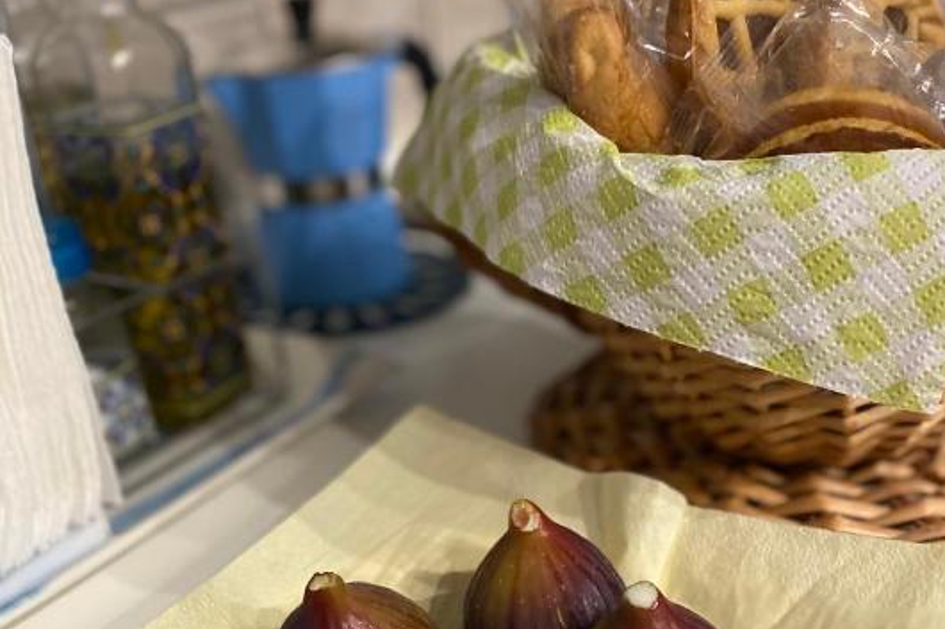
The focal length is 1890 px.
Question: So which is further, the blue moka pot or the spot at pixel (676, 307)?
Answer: blue moka pot

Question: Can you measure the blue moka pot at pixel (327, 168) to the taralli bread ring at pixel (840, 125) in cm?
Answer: 37.8

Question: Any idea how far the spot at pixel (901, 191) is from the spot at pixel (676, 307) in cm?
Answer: 8.3

